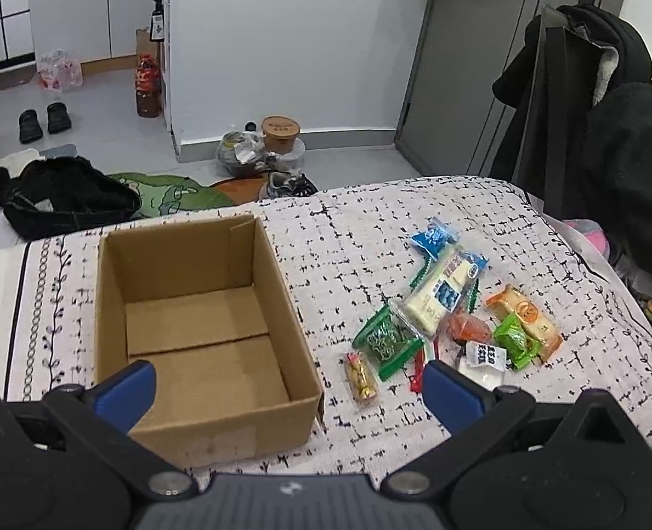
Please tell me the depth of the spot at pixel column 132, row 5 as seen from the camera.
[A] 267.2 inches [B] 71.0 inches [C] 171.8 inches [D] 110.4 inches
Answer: B
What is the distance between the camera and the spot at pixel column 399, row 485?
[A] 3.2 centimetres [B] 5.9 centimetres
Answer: B
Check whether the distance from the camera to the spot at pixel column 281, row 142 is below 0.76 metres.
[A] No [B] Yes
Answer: A
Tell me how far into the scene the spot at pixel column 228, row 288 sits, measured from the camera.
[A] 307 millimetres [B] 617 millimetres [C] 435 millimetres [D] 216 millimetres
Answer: C
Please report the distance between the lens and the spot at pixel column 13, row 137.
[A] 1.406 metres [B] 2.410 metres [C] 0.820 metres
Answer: A
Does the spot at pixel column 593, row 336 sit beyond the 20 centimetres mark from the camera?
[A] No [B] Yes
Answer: B
